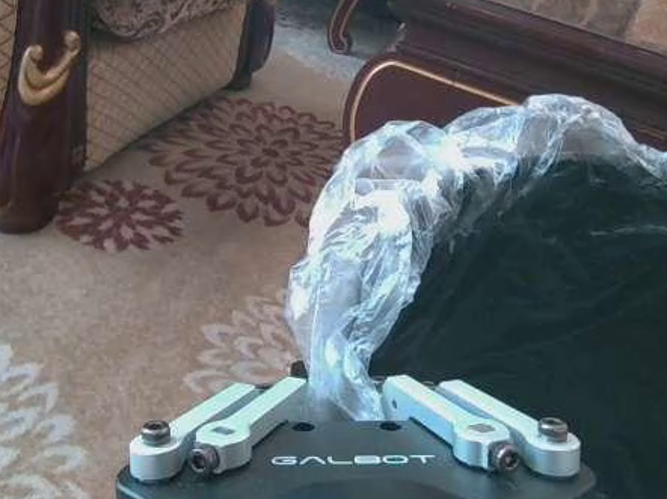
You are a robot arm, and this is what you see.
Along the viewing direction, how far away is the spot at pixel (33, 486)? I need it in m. About 0.604 meters from the camera.
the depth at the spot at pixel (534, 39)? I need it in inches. I'd say 25.6 inches.
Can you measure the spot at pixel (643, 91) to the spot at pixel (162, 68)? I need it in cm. Just about 81.9 centimeters.
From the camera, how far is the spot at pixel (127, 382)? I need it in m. 0.739 meters or so.
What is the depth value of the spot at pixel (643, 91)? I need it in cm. Looks like 65.5 centimeters.
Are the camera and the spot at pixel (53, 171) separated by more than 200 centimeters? No.
